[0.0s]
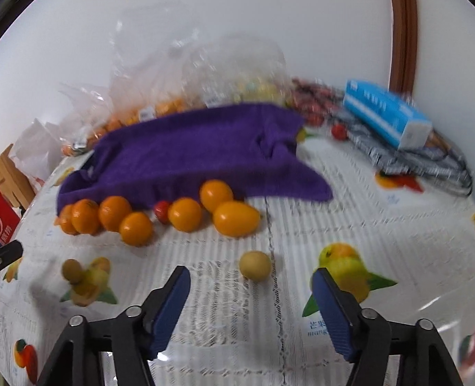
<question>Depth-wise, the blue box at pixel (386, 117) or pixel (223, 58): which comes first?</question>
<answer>the blue box at pixel (386, 117)</answer>
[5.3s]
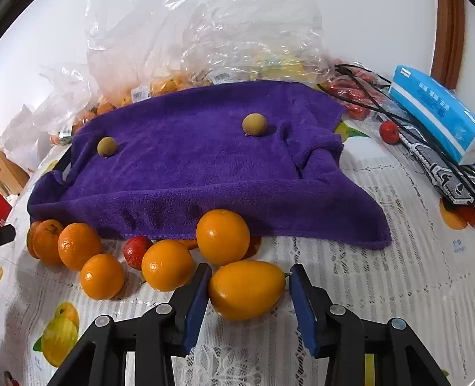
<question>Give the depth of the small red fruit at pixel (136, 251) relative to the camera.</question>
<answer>approximately 12.6cm</answer>
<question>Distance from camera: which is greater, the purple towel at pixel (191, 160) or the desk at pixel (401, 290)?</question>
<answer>the purple towel</answer>
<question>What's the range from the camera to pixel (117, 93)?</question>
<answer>approximately 33.1cm</answer>
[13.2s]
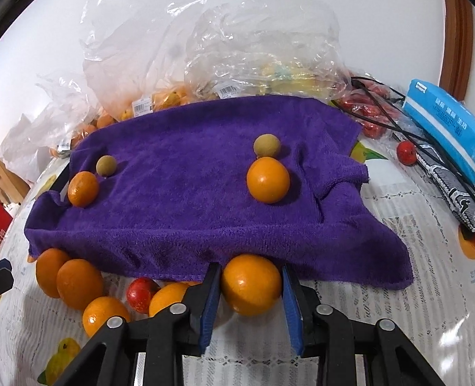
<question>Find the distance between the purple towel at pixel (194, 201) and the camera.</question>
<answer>approximately 17.6cm</answer>
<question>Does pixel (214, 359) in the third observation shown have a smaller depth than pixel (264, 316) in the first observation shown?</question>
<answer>yes</answer>
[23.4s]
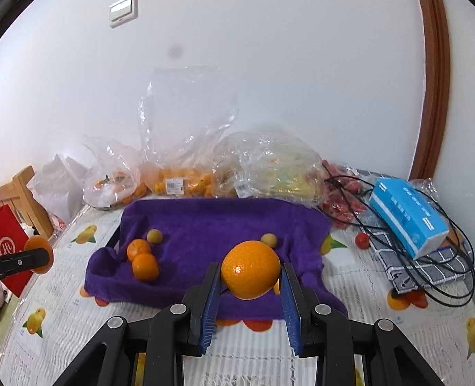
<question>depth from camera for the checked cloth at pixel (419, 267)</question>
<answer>approximately 22.7cm</answer>
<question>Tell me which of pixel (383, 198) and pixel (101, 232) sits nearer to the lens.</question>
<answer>pixel (383, 198)</answer>
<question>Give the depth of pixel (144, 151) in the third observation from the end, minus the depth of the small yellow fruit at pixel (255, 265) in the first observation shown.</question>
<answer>8.4cm</answer>
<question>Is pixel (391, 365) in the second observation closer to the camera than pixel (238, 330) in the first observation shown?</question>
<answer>yes</answer>
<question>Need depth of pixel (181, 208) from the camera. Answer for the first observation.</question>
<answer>approximately 19.7cm</answer>
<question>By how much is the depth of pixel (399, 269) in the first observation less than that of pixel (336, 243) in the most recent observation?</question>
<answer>17.5cm</answer>
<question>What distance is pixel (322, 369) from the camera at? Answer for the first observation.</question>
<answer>approximately 9.5cm</answer>
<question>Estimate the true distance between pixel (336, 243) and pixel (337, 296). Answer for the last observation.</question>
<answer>approximately 9.8cm</answer>
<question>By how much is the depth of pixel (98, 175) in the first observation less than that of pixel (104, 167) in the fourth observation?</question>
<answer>8.5cm</answer>
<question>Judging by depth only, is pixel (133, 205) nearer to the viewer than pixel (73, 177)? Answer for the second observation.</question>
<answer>yes</answer>
